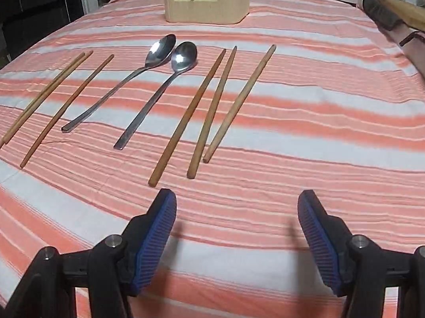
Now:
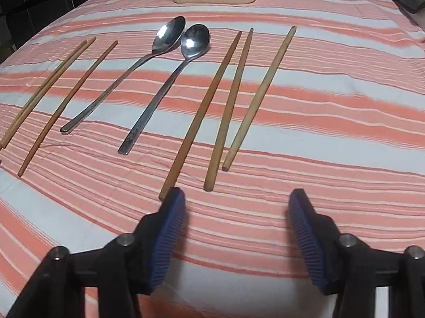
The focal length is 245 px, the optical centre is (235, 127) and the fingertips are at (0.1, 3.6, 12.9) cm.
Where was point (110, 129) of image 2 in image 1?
[106, 129]
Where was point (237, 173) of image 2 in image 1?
[216, 165]
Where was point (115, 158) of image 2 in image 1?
[110, 152]
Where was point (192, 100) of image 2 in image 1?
[179, 107]
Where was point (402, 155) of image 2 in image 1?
[366, 152]
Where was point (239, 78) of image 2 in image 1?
[221, 89]
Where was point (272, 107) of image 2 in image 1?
[249, 113]
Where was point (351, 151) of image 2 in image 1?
[318, 149]
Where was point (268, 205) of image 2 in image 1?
[242, 190]
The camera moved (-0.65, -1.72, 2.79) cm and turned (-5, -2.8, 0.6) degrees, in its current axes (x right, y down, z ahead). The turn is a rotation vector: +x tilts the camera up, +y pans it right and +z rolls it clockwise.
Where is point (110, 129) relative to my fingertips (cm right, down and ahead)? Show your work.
Match in image 1: (106, 129)
Lens distortion: large, but it has little effect on this depth
With the camera's turn undone = (106, 129) rotated by (5, 2.8, -0.6) degrees = (121, 109)
Parallax in y = 109 - 129 = -20 px
Pixels from centre = 109 - 127 = -18 px
Depth = (focal length × move down - pixels from centre × move ahead) / parallax = (245 × (-1.72) - (-18) × 2.79) / (-20) = (-421.4 - (-50.22)) / (-20) = -371.18 / (-20) = 18.6 cm
Right of the camera ≈ -10.6 cm
Down from the camera ≈ 0.2 cm
From the fingertips = (right, down, depth) - fingertips = (-10.6, 0.2, 18.6) - (0.1, 3.6, 12.9) = (-10.7, -3.4, 5.7) cm
If I closed now, would that point be between the fingertips? no
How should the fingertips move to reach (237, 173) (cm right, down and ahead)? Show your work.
Match in image 1: (216, 165)
Lens distortion: small
With the camera's turn undone = (216, 165) rotated by (5, 2.8, -0.6) degrees = (228, 143)
Parallax in y = 143 - 173 = -30 px
Pixels from centre = 143 - 127 = 16 px
Depth = (focal length × move down - pixels from centre × move ahead) / parallax = (245 × (-1.72) - 16 × 2.79) / (-30) = (-421.4 - 44.64) / (-30) = -466.04 / (-30) = 15.5 cm
Right of the camera = (x - centre x) × depth / focal length = (237 - 235) × 15.5 / 245 = 0.1 cm
Down from the camera = (y - centre y) × depth / focal length = (173 - 127) × 15.5 / 245 = 2.9 cm
From the fingertips = (right, down, depth) - fingertips = (0.1, 2.9, 15.5) - (0.1, 3.6, 12.9) = (0.0, -0.7, 2.6) cm
If I closed now, would that point be between the fingertips? no
